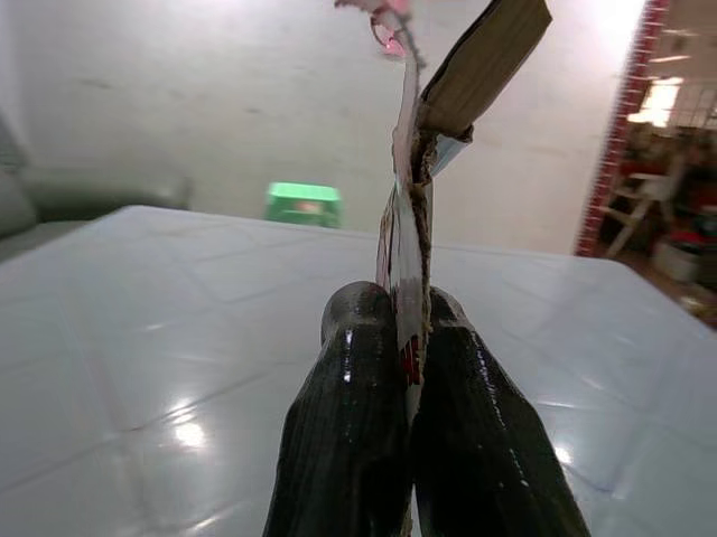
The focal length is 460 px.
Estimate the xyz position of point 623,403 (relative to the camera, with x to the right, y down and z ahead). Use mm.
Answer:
(204, 104, 353)

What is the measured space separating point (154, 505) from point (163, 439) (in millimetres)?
47

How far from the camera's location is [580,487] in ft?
0.86

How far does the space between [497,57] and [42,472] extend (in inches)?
11.18

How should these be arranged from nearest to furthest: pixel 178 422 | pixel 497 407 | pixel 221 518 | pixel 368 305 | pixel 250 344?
1. pixel 497 407
2. pixel 368 305
3. pixel 221 518
4. pixel 178 422
5. pixel 250 344

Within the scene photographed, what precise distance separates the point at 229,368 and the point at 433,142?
30.6cm

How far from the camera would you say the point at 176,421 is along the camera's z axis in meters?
0.28

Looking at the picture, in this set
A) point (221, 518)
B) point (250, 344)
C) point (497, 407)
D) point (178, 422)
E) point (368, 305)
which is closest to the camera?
point (497, 407)

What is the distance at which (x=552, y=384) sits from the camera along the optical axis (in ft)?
1.21

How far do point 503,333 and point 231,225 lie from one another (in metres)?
0.54

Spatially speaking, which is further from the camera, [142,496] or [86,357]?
[86,357]

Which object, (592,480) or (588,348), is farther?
(588,348)

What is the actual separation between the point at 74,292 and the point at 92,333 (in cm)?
9.2

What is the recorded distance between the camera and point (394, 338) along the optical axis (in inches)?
2.92

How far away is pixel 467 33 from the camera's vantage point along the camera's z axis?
67 mm

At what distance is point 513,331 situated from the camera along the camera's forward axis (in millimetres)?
453

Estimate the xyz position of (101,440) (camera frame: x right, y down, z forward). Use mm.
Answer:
(-149, 97, 259)

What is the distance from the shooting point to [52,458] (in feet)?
0.80

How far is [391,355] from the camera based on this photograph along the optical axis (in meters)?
0.07

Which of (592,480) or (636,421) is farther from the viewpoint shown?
(636,421)

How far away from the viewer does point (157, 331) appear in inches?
15.05

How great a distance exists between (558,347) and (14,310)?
1.608 feet

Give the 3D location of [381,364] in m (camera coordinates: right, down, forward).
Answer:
(0.003, 0.014, 0.067)
